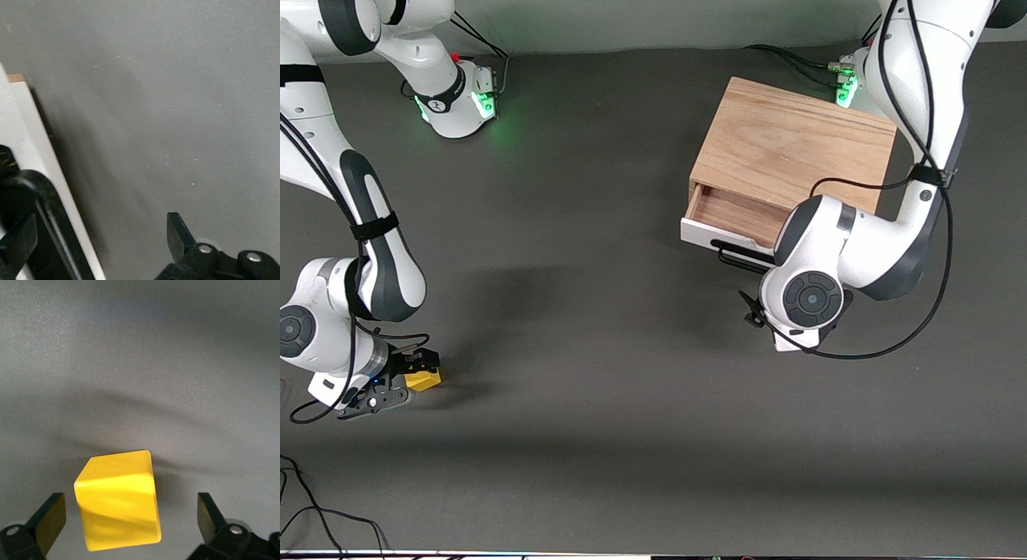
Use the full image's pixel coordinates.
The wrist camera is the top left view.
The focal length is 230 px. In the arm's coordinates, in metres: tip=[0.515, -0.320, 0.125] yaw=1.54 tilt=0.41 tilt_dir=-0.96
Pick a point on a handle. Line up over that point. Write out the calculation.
Handle: pixel (46, 224)
Going straight down, the gripper lands at: (142, 159)
Error right in the image: about -0.027 m
Error up in the image: about 0.016 m (measured parallel to the ground, though from here the point appears below the landing spot)
Image right, in the arm's axes = (cos(yaw), sin(yaw)) = (cos(1.54), sin(1.54)) = (0.031, 1.000)
Image up, in the arm's axes = (-sin(yaw), cos(yaw)) = (-1.000, 0.031)
Move = error right * image right + error up * image up = -0.027 * (0.031, 1.000) + 0.016 * (-1.000, 0.031) = (-0.017, -0.027) m
Target = tip + move = (0.515, -0.320) + (-0.017, -0.027) = (0.498, -0.347) m
Distance to move = sqrt((-0.017)^2 + (-0.027)^2) = 0.032 m
Lined up before the move (within 0.02 m)? 0.032 >= 0.02, so no
